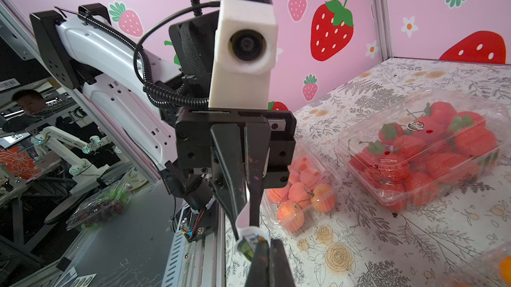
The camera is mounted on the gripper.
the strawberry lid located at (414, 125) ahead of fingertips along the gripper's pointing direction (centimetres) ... 20.8
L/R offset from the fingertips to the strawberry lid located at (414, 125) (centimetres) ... 21.5 right
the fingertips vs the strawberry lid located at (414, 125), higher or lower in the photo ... lower
